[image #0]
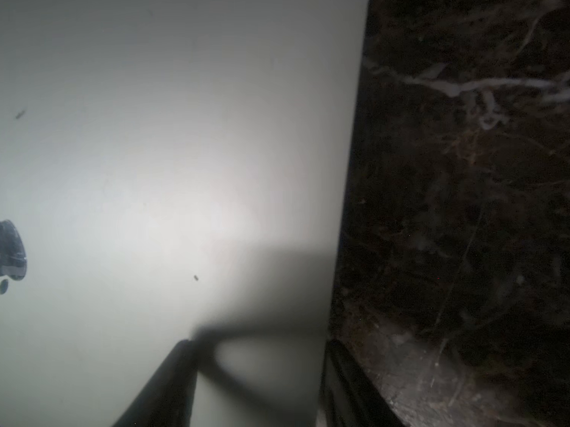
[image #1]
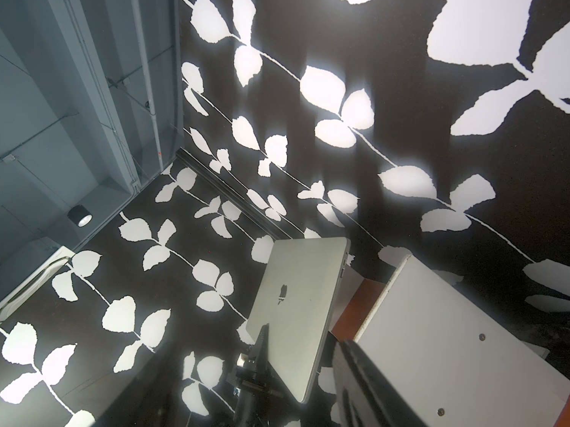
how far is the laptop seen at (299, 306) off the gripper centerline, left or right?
right: 7.0 centimetres
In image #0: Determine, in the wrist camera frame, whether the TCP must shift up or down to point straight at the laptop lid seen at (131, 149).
up
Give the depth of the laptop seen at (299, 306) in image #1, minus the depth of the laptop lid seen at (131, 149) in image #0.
32.7 centimetres
